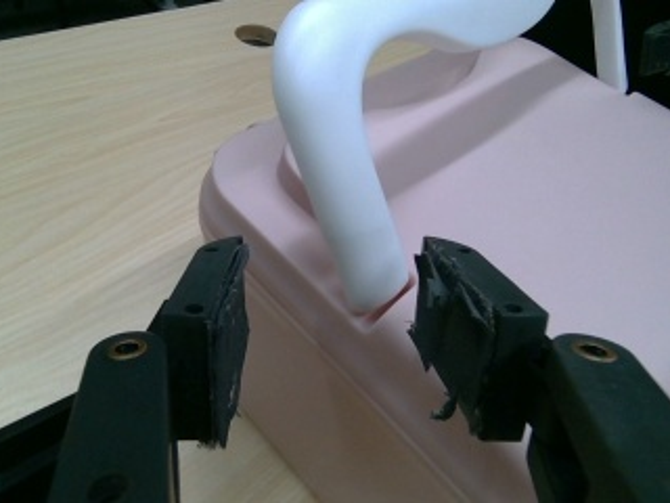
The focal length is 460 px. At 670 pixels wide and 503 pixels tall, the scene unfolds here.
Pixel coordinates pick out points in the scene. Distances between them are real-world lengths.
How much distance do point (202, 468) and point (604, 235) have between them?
0.671 ft

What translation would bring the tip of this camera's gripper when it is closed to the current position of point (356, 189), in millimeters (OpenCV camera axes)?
(6, -23, 1)

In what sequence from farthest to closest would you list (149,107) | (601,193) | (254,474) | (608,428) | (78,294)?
(149,107)
(78,294)
(254,474)
(601,193)
(608,428)

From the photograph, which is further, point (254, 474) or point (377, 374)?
point (254, 474)

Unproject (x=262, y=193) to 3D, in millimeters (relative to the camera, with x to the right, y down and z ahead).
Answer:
(-26, -20, 159)

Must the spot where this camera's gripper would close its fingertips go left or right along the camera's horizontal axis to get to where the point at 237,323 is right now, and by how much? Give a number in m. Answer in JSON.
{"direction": "left", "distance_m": 0.018}

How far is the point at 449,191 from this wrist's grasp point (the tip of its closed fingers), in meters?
0.07

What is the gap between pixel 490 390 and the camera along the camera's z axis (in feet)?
0.25

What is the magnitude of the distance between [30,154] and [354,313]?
326 mm

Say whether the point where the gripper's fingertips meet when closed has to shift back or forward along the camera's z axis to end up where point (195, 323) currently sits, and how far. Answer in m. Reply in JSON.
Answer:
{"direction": "back", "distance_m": 0.045}

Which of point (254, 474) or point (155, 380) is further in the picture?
point (254, 474)

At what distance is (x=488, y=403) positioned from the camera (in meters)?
0.08

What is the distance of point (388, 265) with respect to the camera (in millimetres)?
104

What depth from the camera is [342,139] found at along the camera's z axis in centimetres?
11.0

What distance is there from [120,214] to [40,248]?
0.179 ft

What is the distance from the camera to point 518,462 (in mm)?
92

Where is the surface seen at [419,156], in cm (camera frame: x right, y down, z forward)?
(3.3, -3.7, 18.1)

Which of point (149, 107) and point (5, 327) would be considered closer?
point (5, 327)

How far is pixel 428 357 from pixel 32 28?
1862mm

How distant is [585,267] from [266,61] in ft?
1.34

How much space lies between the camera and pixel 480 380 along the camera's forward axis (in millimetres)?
76

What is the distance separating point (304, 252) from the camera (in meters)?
0.14

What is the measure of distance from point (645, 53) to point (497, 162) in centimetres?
14.6

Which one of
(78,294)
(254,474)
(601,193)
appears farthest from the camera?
(78,294)

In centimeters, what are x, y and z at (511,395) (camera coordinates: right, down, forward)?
(2.8, 2.3, 7.6)

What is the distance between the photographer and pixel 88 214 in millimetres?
299

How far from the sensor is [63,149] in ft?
1.08
